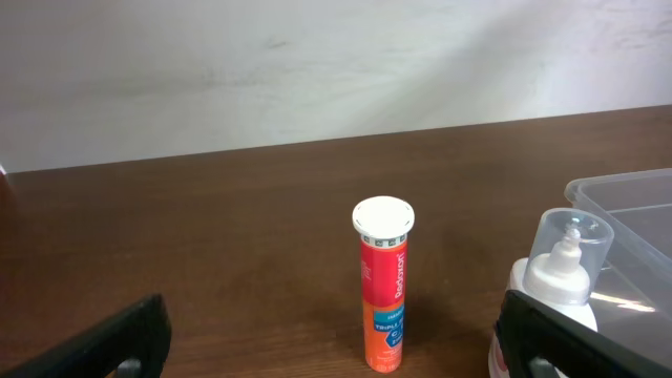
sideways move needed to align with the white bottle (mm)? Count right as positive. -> +120
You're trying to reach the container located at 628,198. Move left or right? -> right
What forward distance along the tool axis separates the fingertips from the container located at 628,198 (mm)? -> 166
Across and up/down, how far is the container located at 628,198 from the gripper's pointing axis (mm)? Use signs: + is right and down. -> (+231, +52)
